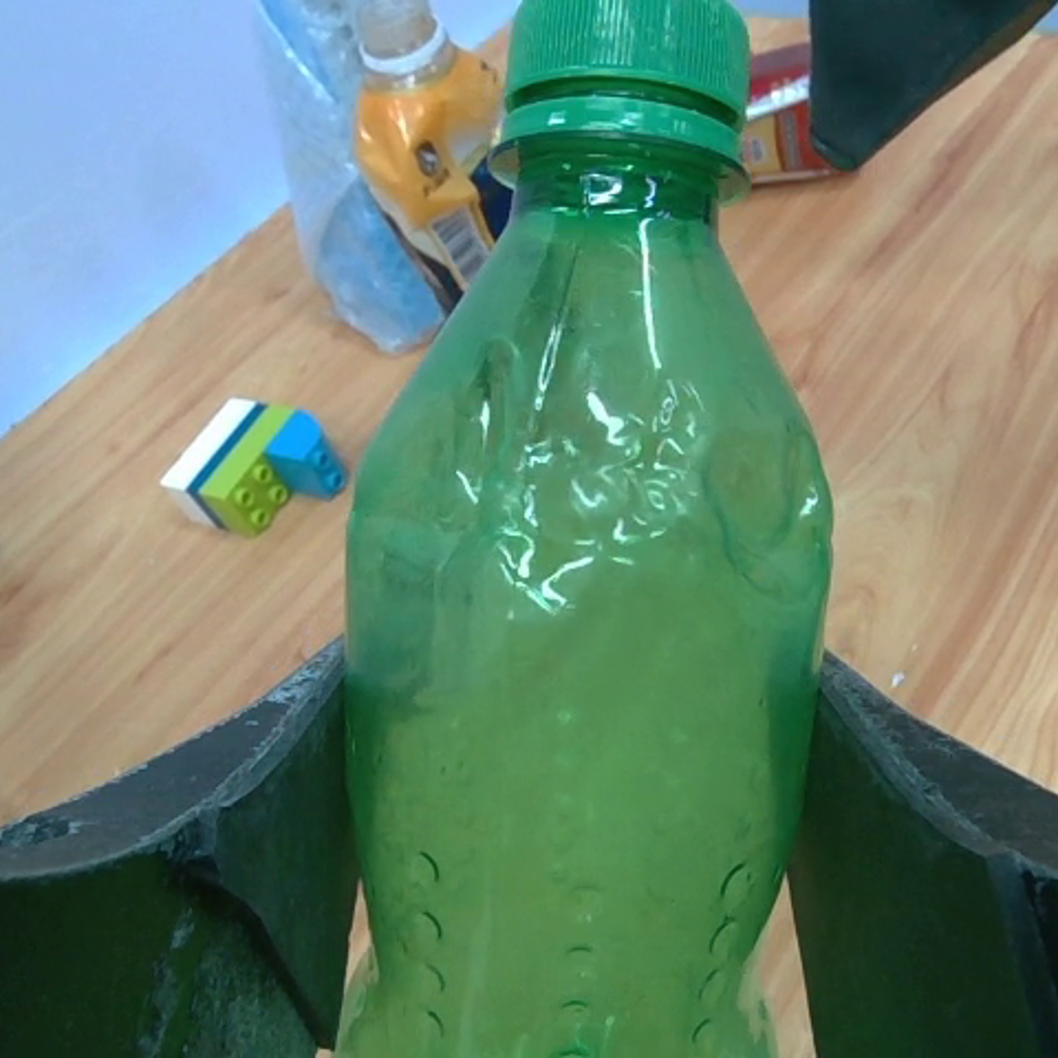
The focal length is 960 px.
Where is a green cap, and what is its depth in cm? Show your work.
Pixel: (585, 42)
Edges: (507, 62), (747, 83)
Span in the image = √((747 − 507)² + (83 − 62)²) = 241 px
Real span ≈ 2.7 cm
Depth = focal length × real span ÷ span in the image = 960 × 2.7 ÷ 241 = 10.8 cm
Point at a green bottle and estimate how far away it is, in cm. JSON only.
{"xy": [591, 523], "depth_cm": 9.6}
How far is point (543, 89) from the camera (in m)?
0.104
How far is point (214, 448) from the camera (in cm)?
49.8
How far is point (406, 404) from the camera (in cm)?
10.8
